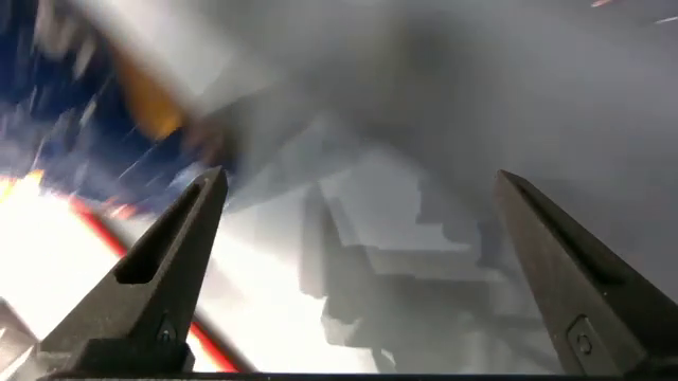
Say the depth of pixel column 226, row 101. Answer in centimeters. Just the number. 25
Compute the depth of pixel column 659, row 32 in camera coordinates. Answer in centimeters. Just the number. 23
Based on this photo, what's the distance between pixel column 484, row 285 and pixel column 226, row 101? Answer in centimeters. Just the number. 21
